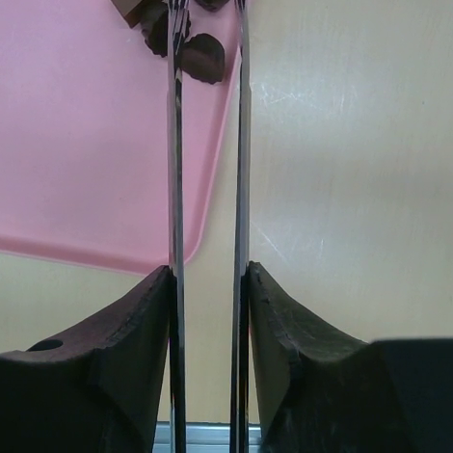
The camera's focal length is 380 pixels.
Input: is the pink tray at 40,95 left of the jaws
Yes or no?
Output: Yes.
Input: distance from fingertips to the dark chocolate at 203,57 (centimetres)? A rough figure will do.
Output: 13cm.
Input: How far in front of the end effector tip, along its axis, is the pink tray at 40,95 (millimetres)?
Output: 129mm.
